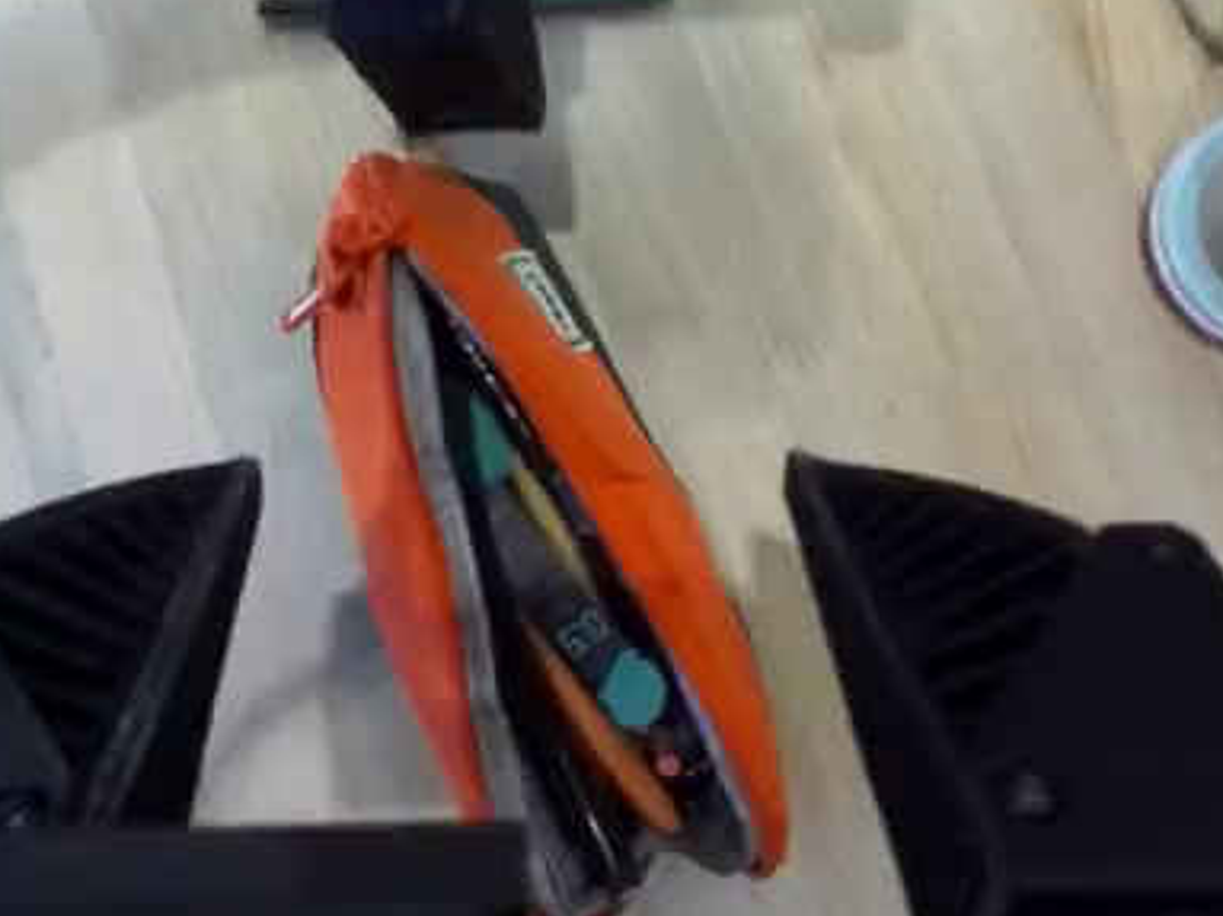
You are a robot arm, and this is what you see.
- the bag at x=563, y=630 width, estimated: 85 millimetres
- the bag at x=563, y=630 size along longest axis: 213 millimetres
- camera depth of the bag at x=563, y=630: 344 millimetres
